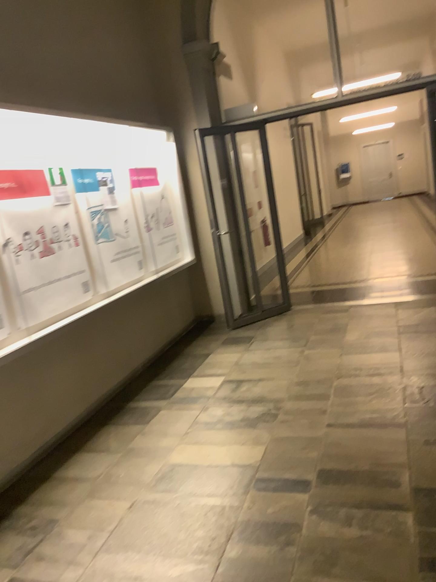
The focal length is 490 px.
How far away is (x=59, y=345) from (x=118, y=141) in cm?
185

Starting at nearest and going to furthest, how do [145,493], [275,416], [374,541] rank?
[374,541], [145,493], [275,416]

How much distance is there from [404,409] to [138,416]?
5.87 ft

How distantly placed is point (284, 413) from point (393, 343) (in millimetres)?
1304

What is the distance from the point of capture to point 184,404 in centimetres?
354

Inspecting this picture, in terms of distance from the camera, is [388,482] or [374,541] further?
[388,482]

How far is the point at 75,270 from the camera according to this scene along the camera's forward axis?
3518 mm

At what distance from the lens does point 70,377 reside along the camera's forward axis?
346 centimetres

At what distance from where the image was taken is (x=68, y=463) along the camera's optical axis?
2969 millimetres

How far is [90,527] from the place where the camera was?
2.34 m

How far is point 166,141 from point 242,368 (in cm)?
244

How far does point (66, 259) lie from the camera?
3.43 m

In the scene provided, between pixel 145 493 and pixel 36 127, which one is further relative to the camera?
pixel 36 127

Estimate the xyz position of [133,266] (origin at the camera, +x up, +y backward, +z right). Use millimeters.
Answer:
(165, -4293, -734)

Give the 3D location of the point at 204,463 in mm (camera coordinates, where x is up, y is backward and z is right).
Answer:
(-1006, -2729, -70)

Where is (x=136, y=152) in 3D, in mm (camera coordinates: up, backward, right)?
(1203, -4418, -734)

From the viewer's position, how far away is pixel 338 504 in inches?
86.3

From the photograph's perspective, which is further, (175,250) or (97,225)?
(175,250)

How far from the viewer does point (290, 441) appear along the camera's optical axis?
2803mm

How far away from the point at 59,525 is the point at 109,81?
136 inches

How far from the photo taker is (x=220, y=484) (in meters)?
2.51

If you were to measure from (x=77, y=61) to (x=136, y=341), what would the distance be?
2359 millimetres

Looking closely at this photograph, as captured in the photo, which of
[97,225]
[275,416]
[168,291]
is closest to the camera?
[275,416]
